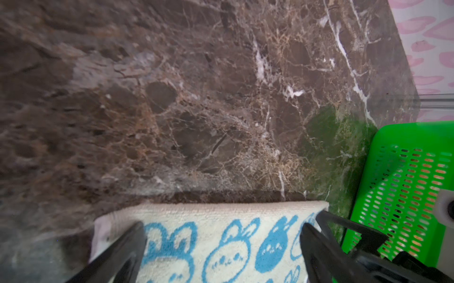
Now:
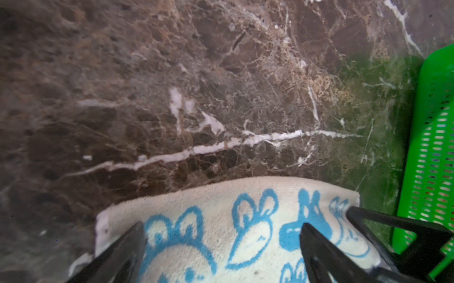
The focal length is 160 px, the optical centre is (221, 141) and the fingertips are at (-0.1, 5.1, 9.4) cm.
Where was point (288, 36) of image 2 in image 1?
[266, 131]
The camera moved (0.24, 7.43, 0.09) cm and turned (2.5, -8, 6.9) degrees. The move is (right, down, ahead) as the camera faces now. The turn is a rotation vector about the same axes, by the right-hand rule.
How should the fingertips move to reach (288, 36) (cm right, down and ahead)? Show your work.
Match in image 1: (266, 131)
Lens distortion: small
Corrected for the turn = (266, 131) rotated by (-2.5, 8, -6.9) degrees = (290, 131)
Shift in y = 131 - 36 = 95 px
Pixels from centre = 131 - 141 = -10 px
Depth = (focal length · move down - pixels from centre · move ahead) / shift = (160 · 7.43 - (-10) · 0.09) / 95 = (1188.8 - (-0.9)) / 95 = 1189.7 / 95 = 12.5 cm
Right of the camera ≈ 5.3 cm
Down from the camera ≈ -7.7 cm
From the fingertips = (right, down, depth) - fingertips = (5.3, -7.7, 12.5) - (-0.1, 5.1, 9.4) = (5.4, -12.8, 3.1) cm
Between the fingers? no
